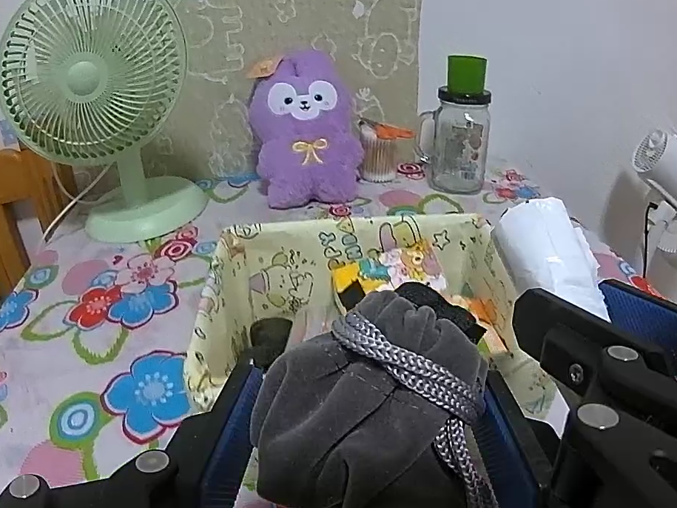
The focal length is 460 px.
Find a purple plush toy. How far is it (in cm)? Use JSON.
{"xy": [299, 112], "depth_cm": 55.2}
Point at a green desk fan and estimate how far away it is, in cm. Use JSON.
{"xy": [93, 55], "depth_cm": 35.3}
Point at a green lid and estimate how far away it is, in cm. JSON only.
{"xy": [467, 72], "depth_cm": 53.7}
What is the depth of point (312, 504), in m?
0.085
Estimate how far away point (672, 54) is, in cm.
71.1
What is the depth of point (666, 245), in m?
0.714
